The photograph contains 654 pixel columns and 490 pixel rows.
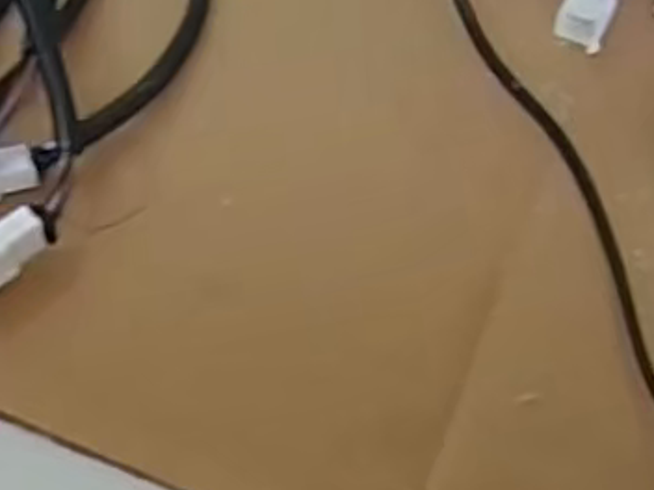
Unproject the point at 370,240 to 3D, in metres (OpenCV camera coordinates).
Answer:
(0.014, -0.001, 0.352)

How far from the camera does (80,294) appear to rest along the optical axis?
330mm

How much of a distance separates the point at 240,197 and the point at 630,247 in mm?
122

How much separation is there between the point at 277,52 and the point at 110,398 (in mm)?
141

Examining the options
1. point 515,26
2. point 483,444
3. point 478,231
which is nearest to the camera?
point 483,444

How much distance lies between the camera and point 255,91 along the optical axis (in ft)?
1.25

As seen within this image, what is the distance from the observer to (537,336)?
0.33m

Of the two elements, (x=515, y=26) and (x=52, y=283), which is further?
(x=515, y=26)

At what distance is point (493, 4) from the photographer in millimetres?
408

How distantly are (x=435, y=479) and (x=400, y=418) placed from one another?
0.02 m

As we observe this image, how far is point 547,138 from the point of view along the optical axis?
1.224ft

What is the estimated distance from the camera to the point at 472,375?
32.8 cm

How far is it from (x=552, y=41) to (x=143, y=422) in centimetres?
19.8

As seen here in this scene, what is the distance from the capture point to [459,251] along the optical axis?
0.35 m

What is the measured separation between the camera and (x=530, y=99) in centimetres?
38.1

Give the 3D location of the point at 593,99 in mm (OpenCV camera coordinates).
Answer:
(90, -49, 386)

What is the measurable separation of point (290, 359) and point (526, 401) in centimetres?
6.8

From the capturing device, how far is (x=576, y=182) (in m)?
0.37

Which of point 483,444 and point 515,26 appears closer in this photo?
point 483,444

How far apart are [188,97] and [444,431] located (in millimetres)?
142

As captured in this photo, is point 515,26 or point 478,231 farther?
point 515,26

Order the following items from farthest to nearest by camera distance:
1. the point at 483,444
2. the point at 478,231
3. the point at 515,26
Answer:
1. the point at 515,26
2. the point at 478,231
3. the point at 483,444

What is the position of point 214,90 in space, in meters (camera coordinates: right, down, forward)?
(-0.038, -0.052, 0.380)
